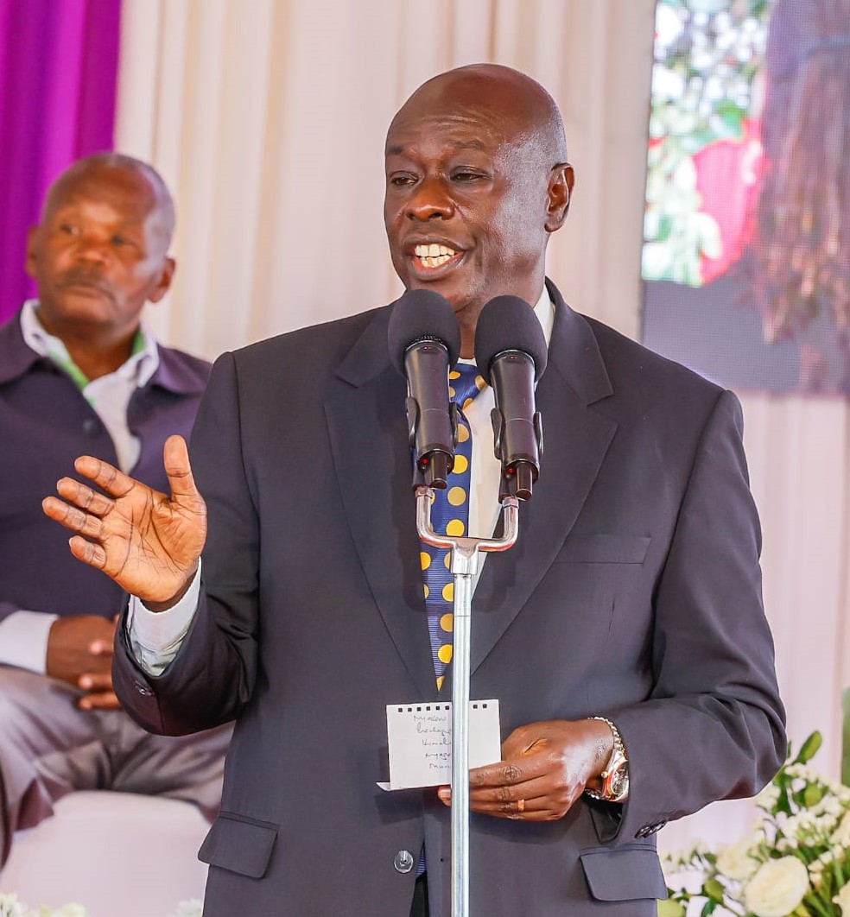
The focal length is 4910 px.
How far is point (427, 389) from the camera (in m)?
4.268
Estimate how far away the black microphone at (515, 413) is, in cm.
428.4
